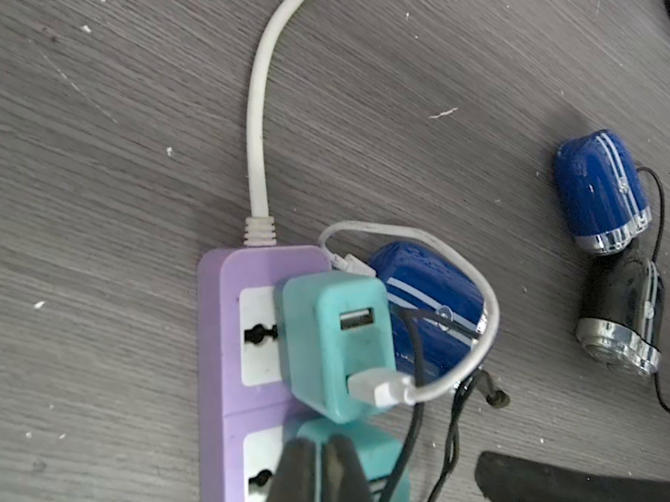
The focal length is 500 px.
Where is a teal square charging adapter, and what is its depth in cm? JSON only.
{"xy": [333, 306], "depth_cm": 15.7}
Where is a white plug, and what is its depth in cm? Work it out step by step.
Position in the image: (379, 387)
Endpoints: (348, 388), (414, 388)
Size in pixels = 414 − 348 = 66 px
True size ≈ 2.0 cm
Depth = focal length × true size / size in pixels = 500 × 2.0 / 66 = 15.2 cm
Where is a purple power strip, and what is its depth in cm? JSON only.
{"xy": [249, 406], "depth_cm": 17.8}
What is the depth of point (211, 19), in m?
0.229
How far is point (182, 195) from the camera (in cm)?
21.1
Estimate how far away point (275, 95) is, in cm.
24.0
